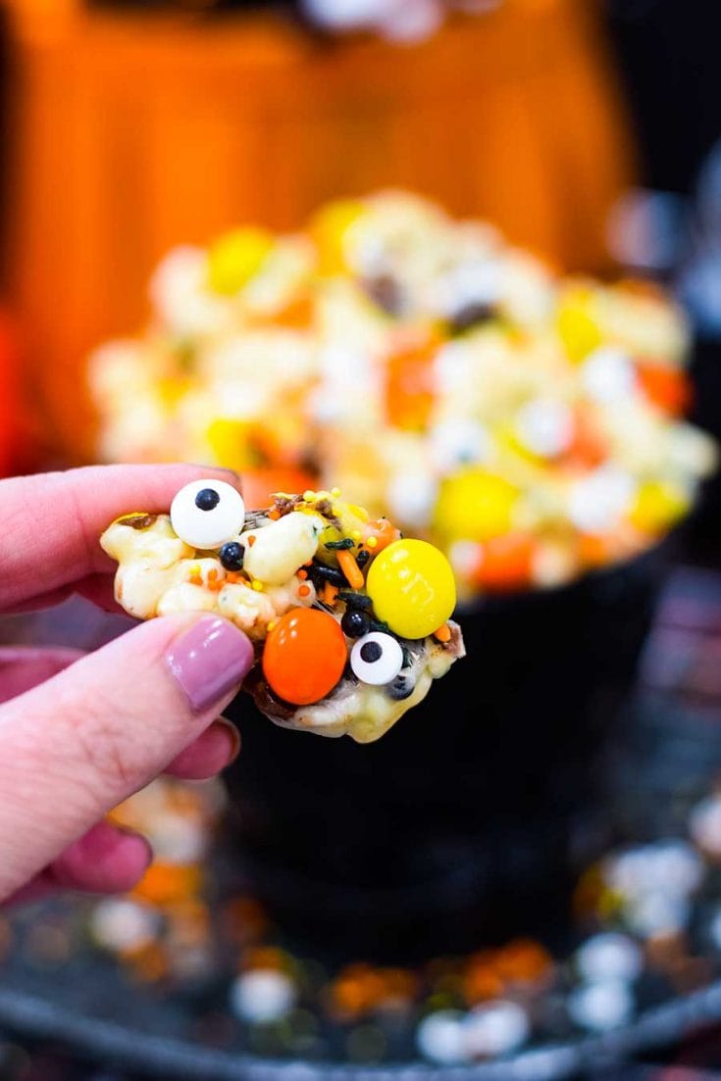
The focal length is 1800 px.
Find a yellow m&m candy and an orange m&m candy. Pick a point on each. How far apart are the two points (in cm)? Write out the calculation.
Yellow m&m candy: pixel (411, 588), depth ≈ 25.1 cm
Orange m&m candy: pixel (304, 657), depth ≈ 24.6 cm
Offset across the image ≈ 1.7 cm
Depth offset = 25.1 - 24.6 = 0.5 cm
Total distance = sqrt(offset across the image^2 + depth offset^2) = sqrt(1.7^2 + 0.5^2) = 1.8 cm
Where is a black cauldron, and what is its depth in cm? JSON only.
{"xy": [450, 785], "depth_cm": 36.2}
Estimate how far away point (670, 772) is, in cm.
44.5
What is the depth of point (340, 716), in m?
0.254
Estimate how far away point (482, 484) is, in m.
0.356
